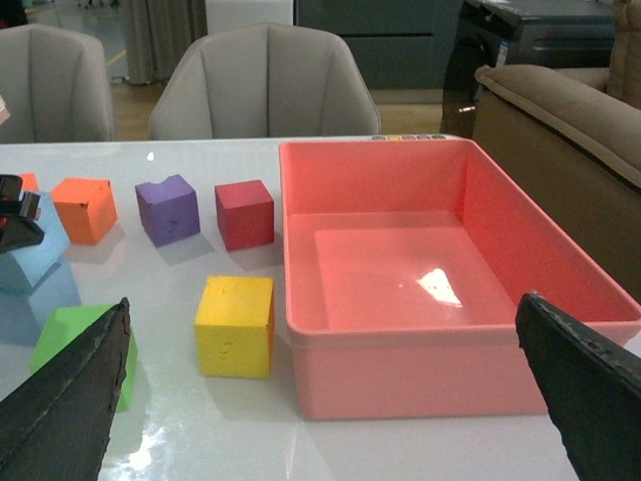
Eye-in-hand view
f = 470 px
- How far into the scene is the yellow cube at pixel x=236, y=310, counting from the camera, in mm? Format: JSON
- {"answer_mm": 387}
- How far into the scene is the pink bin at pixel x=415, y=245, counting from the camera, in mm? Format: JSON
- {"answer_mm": 565}
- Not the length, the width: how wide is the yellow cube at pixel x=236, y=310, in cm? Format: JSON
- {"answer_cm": 6.3}
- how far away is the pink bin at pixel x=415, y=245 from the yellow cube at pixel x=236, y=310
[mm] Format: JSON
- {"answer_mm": 274}
